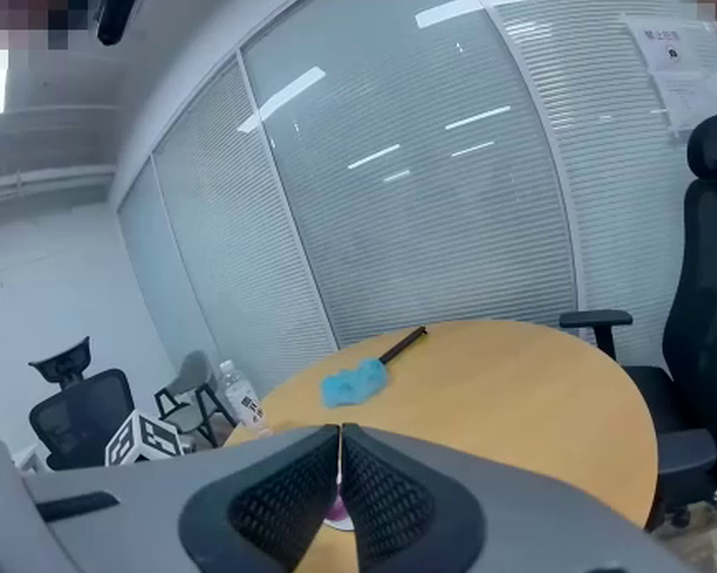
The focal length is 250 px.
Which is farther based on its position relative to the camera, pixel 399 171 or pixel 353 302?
pixel 353 302

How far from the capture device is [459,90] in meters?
0.740

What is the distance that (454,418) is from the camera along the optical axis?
0.450 meters

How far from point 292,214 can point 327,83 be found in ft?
1.970

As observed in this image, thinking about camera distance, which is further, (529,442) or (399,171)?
(399,171)

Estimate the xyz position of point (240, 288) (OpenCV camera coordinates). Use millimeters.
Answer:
(-700, 9, 1409)

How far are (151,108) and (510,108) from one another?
2363 millimetres

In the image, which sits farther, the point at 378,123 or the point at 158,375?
the point at 158,375

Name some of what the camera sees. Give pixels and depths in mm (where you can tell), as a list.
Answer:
- clear plastic bottle [237,394]
- blue duster [351,376]: 692 mm

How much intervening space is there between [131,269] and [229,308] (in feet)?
5.446

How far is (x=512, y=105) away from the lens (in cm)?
68.5

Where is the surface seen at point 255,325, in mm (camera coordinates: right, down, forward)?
(-624, 232, 1441)

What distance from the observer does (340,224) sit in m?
1.062

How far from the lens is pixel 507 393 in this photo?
0.463 m

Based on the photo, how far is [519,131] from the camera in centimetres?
70.4

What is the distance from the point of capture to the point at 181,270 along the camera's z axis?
1649mm

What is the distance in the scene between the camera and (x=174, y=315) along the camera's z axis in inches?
73.67

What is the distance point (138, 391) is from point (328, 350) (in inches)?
87.71
